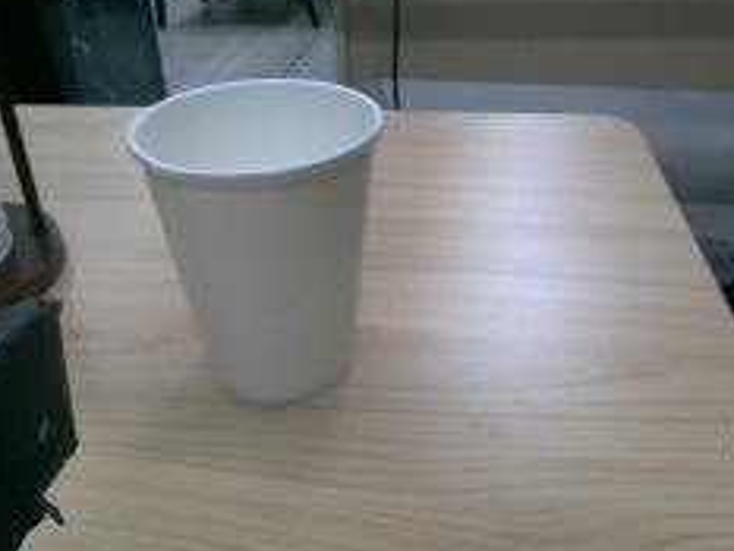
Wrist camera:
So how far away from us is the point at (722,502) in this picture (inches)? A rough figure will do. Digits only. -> 8
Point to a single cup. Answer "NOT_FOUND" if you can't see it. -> (263,237)
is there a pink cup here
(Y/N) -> N
